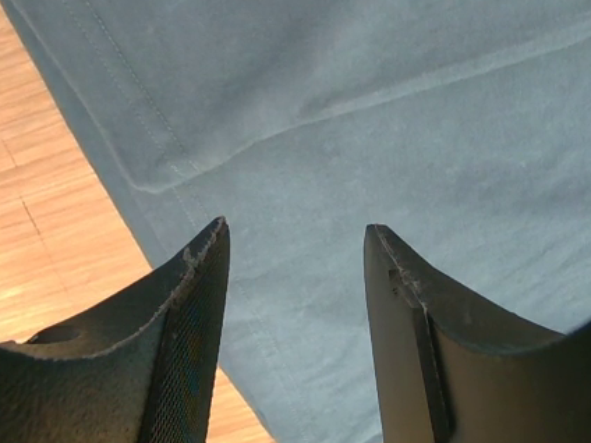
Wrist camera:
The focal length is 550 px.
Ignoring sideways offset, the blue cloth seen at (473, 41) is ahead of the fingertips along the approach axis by 0.08 m.
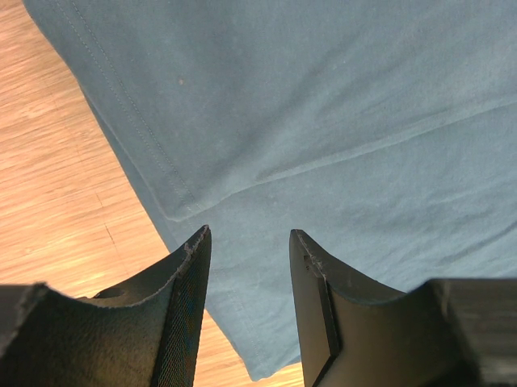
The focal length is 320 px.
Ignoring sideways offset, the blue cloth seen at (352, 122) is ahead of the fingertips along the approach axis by 0.08 m.
